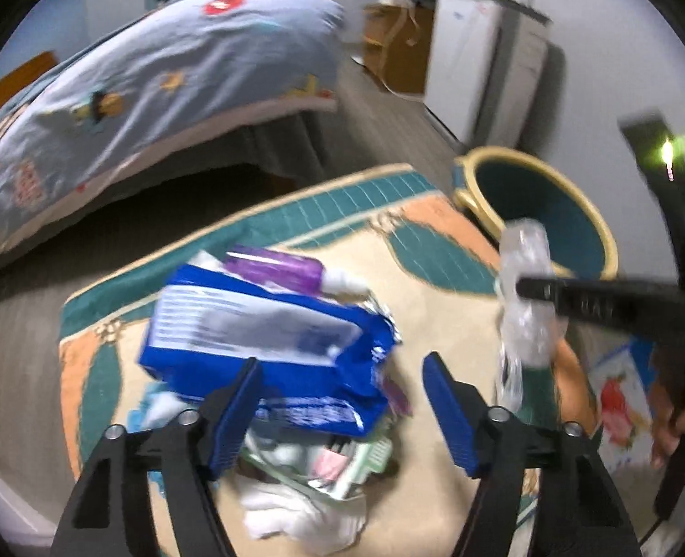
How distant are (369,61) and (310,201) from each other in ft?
4.824

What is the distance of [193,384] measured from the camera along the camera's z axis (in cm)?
11.5

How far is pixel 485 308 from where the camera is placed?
0.777 ft

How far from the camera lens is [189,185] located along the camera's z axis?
714mm

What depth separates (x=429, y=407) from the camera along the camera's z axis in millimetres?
190

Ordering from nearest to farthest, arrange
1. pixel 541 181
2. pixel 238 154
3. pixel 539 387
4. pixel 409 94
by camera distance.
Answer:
pixel 539 387 < pixel 541 181 < pixel 238 154 < pixel 409 94

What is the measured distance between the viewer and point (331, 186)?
0.327 meters

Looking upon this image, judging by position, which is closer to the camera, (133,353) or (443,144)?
(133,353)

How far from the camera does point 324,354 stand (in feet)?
0.507

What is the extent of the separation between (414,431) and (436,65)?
1141 mm

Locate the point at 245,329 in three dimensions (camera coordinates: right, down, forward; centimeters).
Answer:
(-4.9, 2.5, 13.3)

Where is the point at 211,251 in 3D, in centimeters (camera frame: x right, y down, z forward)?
(-13.3, -2.9, 26.4)

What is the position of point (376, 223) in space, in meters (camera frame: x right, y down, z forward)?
(0.037, -0.058, 0.295)

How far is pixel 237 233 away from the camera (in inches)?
11.00

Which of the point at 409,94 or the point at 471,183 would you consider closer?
the point at 471,183

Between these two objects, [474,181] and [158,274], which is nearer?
[158,274]

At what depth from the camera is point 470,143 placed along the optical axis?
785 mm

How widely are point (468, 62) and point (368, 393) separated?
3.096ft

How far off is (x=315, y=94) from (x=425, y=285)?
32.1cm

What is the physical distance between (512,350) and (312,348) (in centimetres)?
14.0

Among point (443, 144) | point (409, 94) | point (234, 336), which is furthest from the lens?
point (409, 94)

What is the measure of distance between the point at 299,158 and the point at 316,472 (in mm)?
535

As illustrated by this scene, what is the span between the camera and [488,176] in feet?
1.201
